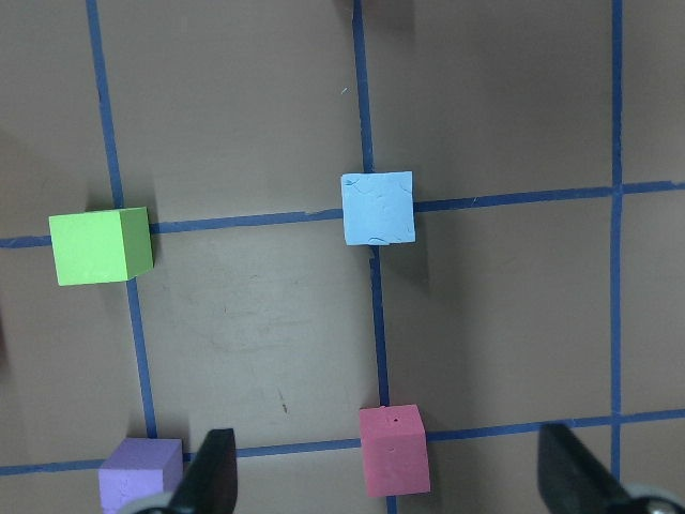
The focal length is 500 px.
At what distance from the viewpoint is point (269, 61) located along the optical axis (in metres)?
0.456

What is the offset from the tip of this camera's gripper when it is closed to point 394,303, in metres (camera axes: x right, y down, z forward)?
(0.036, -0.013, 0.331)

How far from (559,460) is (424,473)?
360 millimetres

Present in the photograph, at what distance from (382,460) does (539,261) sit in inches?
9.58

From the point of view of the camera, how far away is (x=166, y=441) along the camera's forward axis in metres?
0.501

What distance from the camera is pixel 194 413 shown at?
504 millimetres

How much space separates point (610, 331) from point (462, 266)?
16.6 centimetres

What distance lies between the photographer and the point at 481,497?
0.524 meters

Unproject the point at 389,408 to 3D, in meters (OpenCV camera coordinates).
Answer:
(0.044, 0.151, 0.502)

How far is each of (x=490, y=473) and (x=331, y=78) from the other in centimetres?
43.0

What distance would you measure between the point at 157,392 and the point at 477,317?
1.083 feet

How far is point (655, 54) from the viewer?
46.2 centimetres

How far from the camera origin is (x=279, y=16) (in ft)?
1.477

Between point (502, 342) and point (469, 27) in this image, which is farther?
point (502, 342)

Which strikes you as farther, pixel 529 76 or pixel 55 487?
pixel 55 487

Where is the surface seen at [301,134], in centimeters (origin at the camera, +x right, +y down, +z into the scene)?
(-4.1, -11.7, 46.6)

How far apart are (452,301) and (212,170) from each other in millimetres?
264

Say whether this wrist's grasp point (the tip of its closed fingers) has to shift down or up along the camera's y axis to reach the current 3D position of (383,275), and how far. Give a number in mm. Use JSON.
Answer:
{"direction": "up", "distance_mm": 41}

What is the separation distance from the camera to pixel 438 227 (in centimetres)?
48.1

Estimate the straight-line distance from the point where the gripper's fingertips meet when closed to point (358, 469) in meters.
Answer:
0.391

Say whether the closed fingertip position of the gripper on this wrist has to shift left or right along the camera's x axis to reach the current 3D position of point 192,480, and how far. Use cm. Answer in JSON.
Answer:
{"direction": "left", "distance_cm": 4.8}

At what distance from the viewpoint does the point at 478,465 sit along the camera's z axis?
51.8cm

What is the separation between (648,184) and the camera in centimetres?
47.9

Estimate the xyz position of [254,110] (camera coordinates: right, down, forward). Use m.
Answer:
(-0.085, -0.138, 0.462)

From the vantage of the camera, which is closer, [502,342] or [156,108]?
[156,108]
